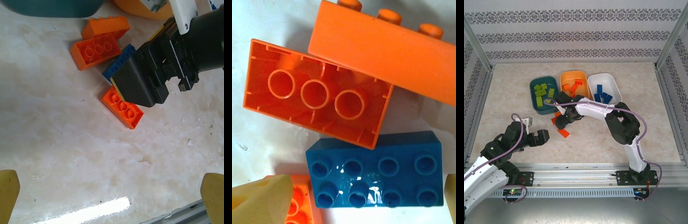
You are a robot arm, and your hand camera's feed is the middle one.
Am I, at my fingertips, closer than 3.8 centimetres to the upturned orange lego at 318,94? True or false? False.
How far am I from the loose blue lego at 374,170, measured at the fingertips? It's 12 millimetres.
